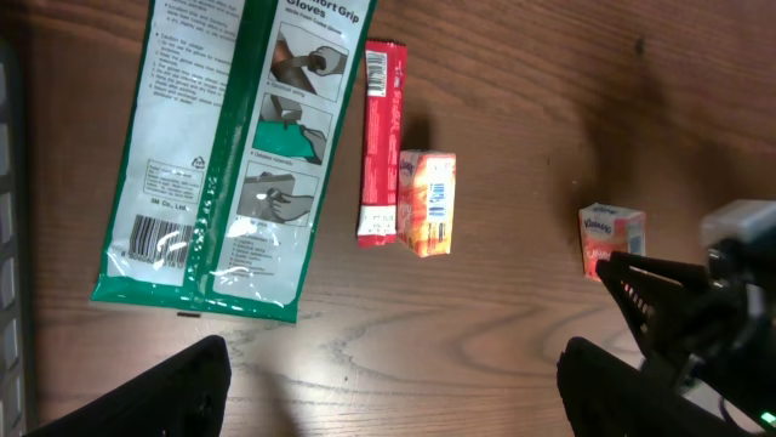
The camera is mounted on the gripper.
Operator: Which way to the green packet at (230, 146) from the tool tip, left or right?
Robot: left
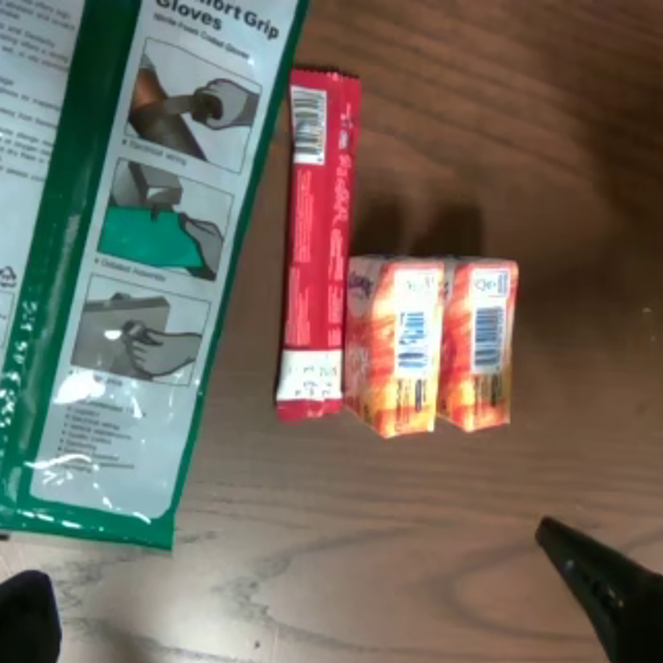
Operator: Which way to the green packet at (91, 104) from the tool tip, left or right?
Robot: left
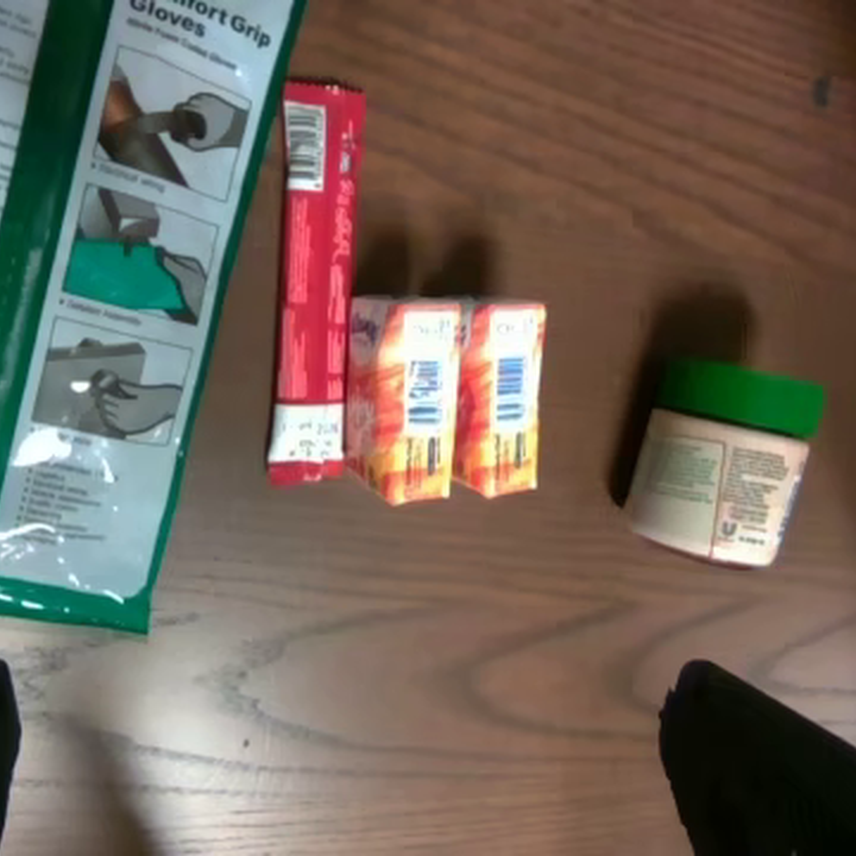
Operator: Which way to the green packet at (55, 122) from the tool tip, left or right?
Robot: left
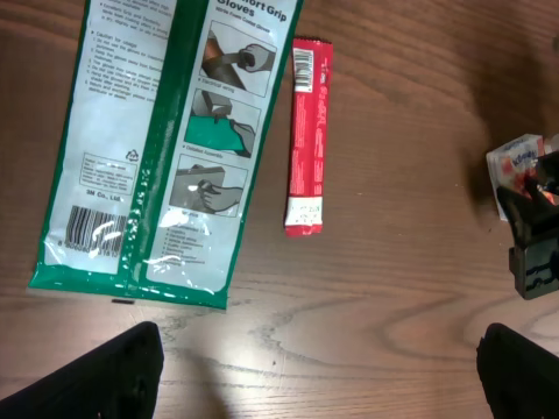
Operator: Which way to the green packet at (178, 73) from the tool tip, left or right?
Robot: left
